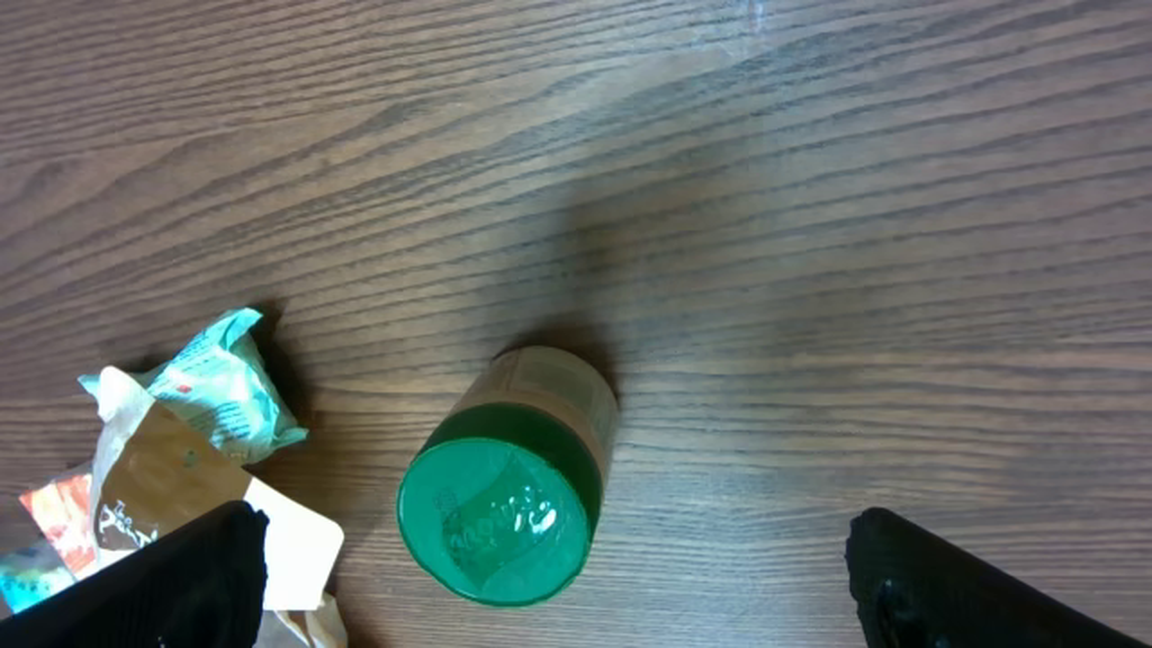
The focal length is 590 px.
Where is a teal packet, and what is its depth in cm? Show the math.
Pixel: (209, 386)
Edges: (193, 339), (270, 454)
Apparent size = √((270 − 193)² + (454 − 339)²) = 138 px
True size ≈ 6.0 cm
Distance = focal length × true size / apparent size = 590 × 6.0 / 138 = 25.7 cm
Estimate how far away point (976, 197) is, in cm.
21.0
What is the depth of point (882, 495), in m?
0.251
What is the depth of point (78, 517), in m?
0.309
